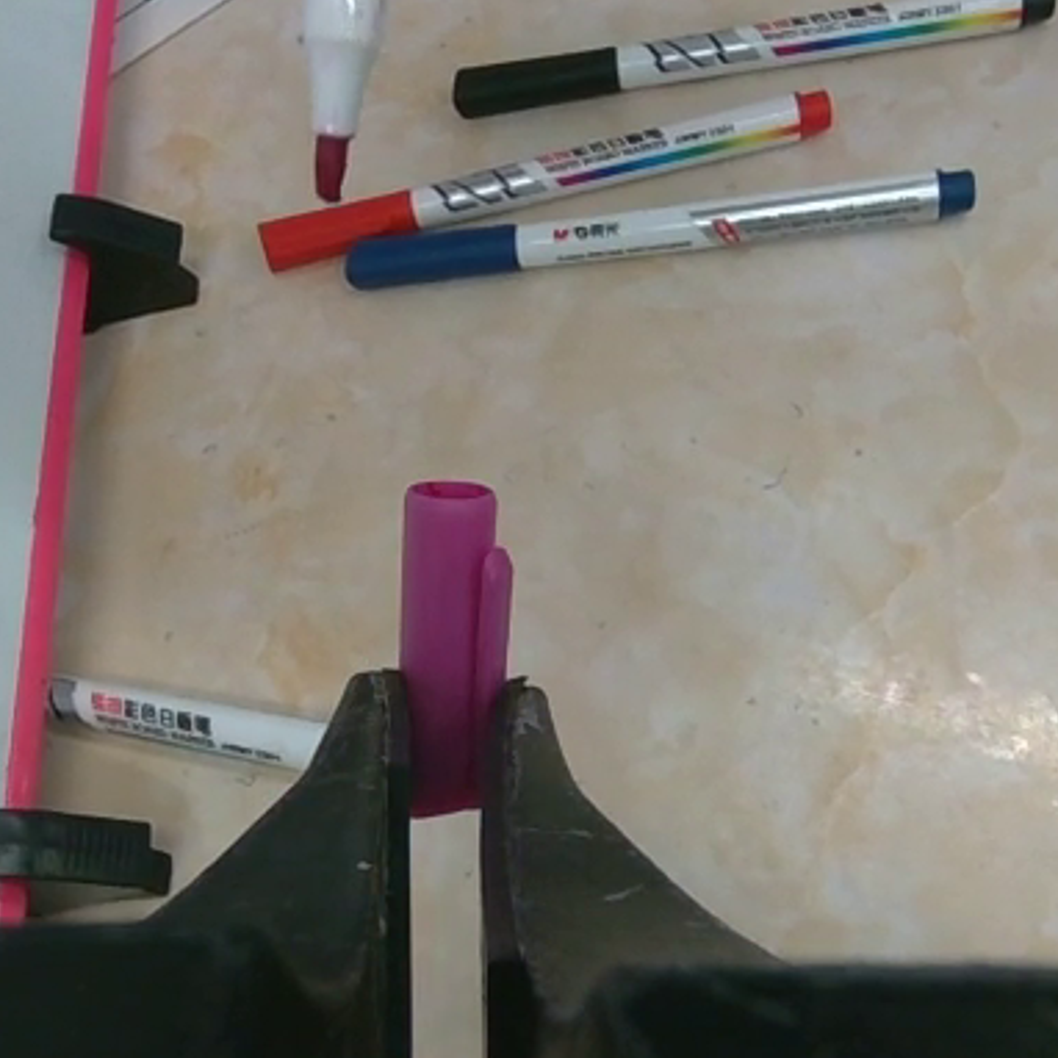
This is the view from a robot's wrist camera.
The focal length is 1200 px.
the white marker at (865, 29) is the destination; in depth from the camera, the purple cap at (458, 569) goes farther
The purple cap at (458, 569) is the target; the vertical direction the blue-capped marker at (450, 256) needs to travel in the image is down.
In the photo, the purple cap at (458, 569) appears, relative to the white marker at (865, 29), more to the left.
For the blue-capped marker at (450, 256) to get to the white marker at (865, 29), it must be dragged across the image to the right.
